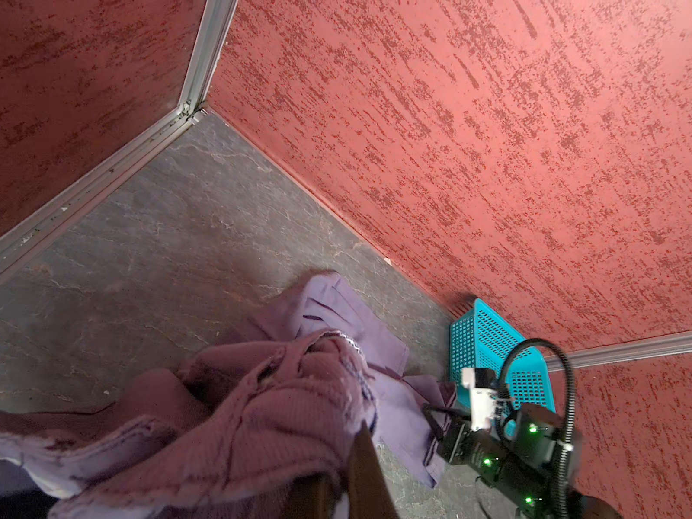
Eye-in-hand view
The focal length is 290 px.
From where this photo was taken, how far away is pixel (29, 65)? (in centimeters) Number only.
25.4
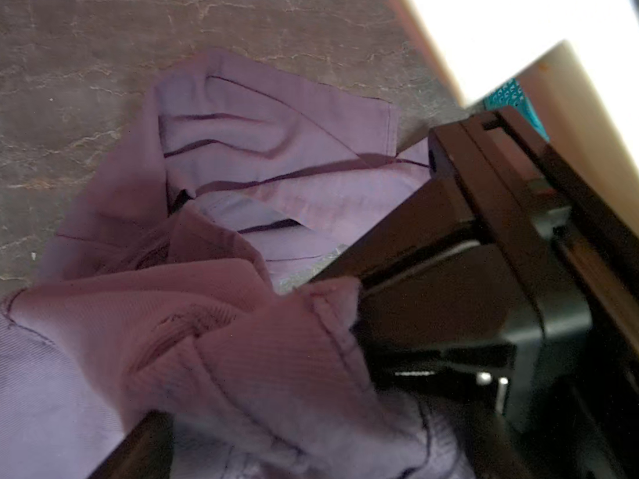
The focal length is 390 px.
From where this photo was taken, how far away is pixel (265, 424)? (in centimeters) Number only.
9.2
